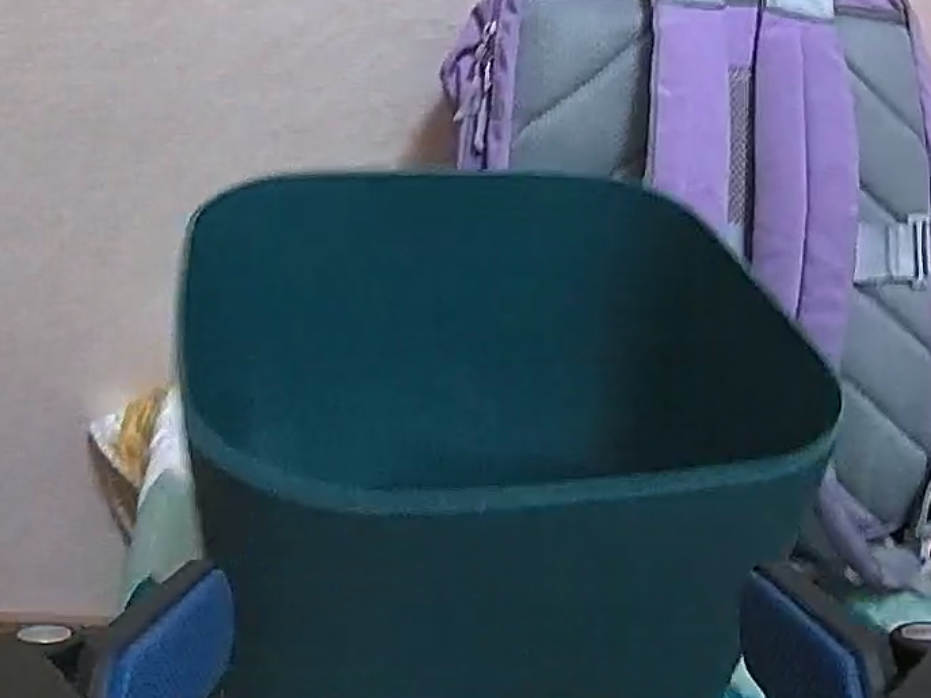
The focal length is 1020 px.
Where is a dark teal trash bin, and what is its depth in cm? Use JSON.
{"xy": [502, 426], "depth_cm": 52.0}
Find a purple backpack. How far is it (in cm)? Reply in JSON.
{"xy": [728, 65], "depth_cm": 59.2}
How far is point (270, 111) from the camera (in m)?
0.697
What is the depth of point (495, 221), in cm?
47.0
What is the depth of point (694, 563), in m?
0.309
